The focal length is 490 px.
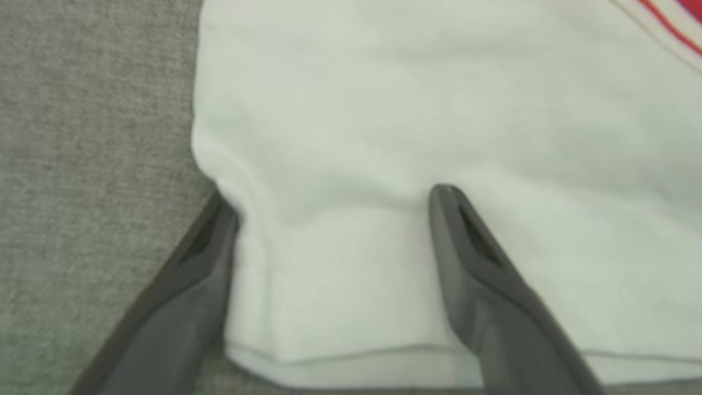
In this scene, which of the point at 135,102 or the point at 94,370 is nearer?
the point at 94,370

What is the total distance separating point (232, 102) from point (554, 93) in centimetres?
6.9

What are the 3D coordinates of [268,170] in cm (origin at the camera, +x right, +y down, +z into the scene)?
(-1.6, -0.5, 9.5)

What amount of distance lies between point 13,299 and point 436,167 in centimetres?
8.2

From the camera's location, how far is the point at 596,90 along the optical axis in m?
0.107

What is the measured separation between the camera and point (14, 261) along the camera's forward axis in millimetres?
80

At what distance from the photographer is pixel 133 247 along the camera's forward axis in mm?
85

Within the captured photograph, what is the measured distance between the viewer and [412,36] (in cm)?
10.8

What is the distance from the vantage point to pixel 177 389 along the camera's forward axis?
0.071 metres

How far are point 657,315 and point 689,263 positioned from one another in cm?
1.4

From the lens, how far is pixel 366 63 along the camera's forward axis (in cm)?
10.5

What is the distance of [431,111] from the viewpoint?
10.6cm

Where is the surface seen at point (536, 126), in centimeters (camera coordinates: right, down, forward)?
(4.0, -1.5, 10.7)

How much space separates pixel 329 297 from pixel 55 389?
1.89 inches

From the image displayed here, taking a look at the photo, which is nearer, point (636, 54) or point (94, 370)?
point (94, 370)

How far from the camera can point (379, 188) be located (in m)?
0.100

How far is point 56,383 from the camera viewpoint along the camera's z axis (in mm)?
77

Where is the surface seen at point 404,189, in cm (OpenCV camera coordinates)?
(1.1, -0.2, 10.1)

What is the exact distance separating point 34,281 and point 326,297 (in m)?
0.051

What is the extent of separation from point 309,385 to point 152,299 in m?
0.031

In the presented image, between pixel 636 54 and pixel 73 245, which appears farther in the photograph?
pixel 636 54
